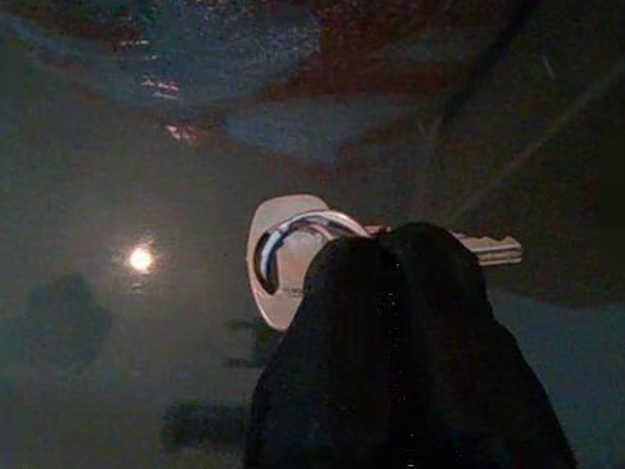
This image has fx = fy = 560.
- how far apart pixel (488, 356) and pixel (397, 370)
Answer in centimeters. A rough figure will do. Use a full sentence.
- The straight-line distance between pixel (488, 356) and pixel (397, 370) is 1 cm.
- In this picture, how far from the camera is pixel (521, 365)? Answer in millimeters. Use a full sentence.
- Relative to the camera, pixel (521, 365) sits at a depth of 70 mm.
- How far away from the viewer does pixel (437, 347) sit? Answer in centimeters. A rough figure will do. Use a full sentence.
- The range from the camera to pixel (437, 347) is 7 cm.
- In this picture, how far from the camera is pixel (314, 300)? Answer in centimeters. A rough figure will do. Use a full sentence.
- Relative to the camera, pixel (314, 300) sits at a depth of 8 cm.
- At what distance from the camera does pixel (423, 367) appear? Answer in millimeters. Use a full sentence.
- The depth of pixel (423, 367) is 64 mm.
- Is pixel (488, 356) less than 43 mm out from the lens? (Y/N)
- N
